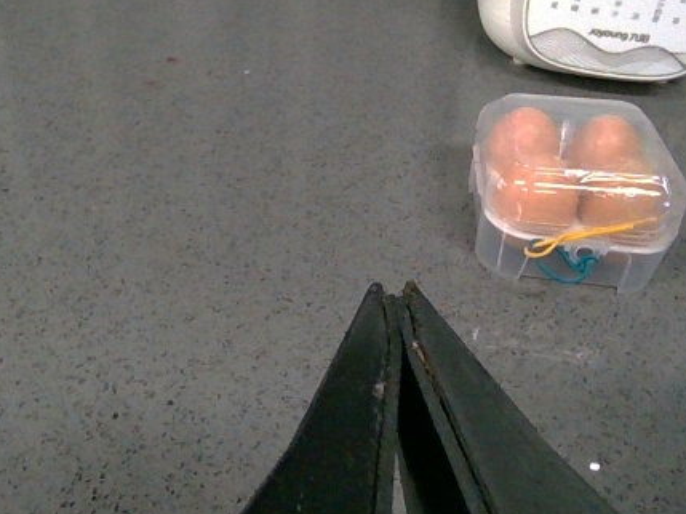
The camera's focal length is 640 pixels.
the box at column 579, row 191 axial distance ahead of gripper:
0.189 metres
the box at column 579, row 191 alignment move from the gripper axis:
0.116 metres to the right, 0.095 metres down
